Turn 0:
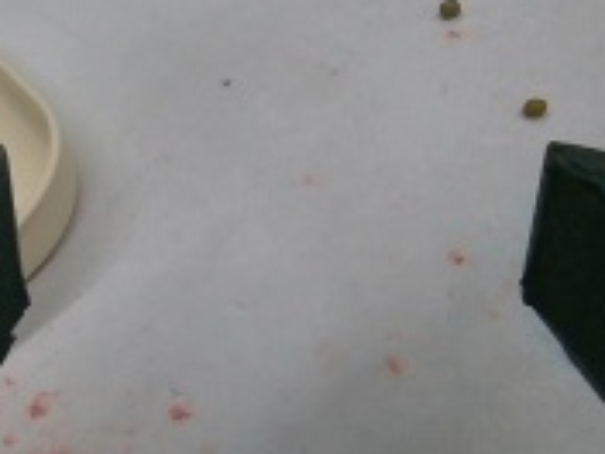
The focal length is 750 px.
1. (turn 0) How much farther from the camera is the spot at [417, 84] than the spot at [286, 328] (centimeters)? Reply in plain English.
Close to 3.6 cm.
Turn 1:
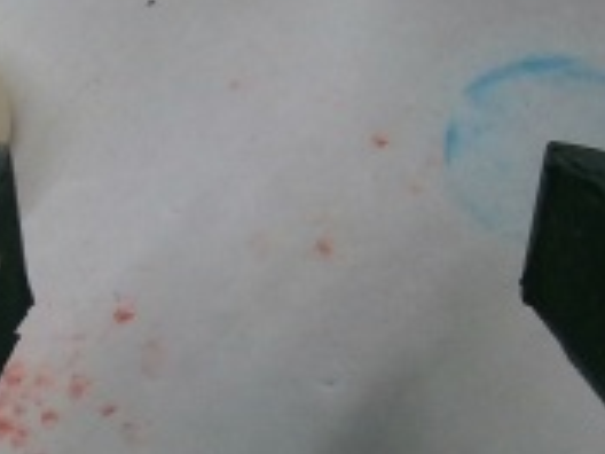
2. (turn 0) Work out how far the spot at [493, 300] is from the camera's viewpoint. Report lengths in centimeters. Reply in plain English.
Maybe 16.2 cm.
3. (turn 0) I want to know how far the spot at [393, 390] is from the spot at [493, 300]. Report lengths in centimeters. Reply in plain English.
Looks like 2.9 cm.
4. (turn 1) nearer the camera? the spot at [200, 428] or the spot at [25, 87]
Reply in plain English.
Should be the spot at [200, 428].
